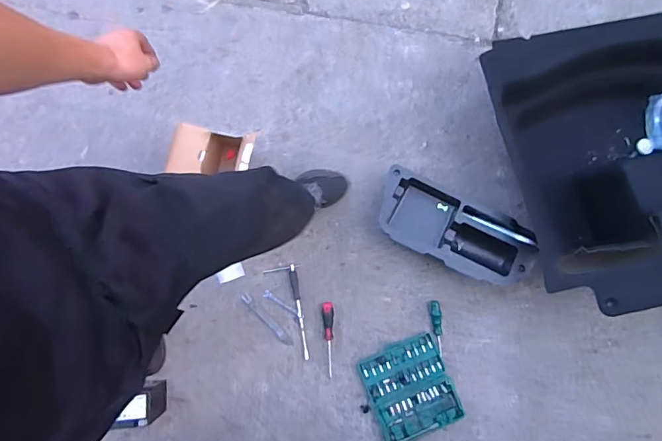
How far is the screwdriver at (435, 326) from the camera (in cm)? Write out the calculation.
Edges: (432, 300), (441, 352)
Physical size across the view ≈ 15.6 cm
Size in the image = √((441 − 432)² + (352 − 300)²) = 53 px
Focal length ≈ 450 px
Distance from the camera = focal length × physical size / size in the image = 450 × 15.6 / 53 = 132.5 cm
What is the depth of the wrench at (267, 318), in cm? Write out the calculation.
Edges: (242, 294), (291, 345)
Physical size across the view ≈ 20.8 cm
Size in the image = √((291 − 242)² + (345 − 294)²) = 71 px
Distance from the camera = focal length × physical size / size in the image = 450 × 20.8 / 71 = 131.8 cm
